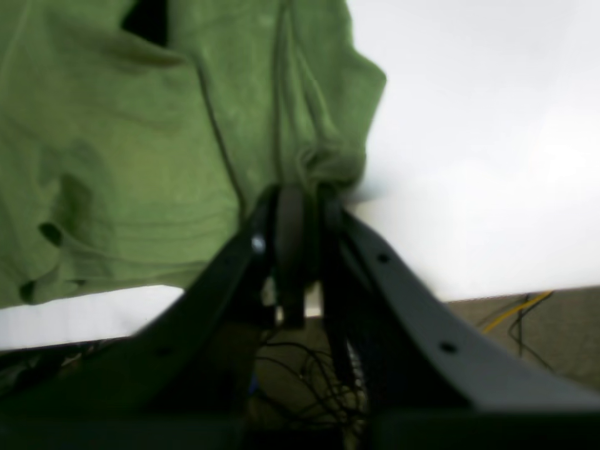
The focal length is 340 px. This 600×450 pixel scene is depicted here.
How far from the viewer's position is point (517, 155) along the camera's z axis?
0.346ft

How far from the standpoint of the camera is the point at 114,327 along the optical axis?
173 mm

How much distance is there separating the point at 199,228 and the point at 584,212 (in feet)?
0.444

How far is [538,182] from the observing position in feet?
0.342

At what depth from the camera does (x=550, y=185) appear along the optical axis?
0.103 m

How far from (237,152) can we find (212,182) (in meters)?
0.017

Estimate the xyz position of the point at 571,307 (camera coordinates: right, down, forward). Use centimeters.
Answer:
(57.7, 17.5, 71.0)

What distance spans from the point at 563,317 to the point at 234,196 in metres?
0.855

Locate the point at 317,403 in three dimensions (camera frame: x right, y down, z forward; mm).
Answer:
(53, 529, 1013)

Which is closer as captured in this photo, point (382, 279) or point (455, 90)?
point (382, 279)

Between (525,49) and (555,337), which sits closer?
(525,49)

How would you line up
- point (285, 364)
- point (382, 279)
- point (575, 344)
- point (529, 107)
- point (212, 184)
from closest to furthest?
point (382, 279), point (529, 107), point (212, 184), point (575, 344), point (285, 364)

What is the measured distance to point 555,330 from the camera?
728 mm

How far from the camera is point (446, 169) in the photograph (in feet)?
0.375

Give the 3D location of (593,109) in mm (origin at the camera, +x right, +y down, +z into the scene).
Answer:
(85, -34, 96)

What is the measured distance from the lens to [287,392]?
3.455 feet

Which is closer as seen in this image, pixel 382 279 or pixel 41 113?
pixel 382 279

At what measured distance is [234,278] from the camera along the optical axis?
7.8 cm

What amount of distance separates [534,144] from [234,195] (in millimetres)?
105

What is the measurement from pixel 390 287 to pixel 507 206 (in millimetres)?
63

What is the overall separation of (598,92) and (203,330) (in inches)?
4.81

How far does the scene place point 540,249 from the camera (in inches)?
4.18

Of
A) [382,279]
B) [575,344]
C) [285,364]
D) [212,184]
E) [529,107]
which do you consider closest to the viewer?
[382,279]
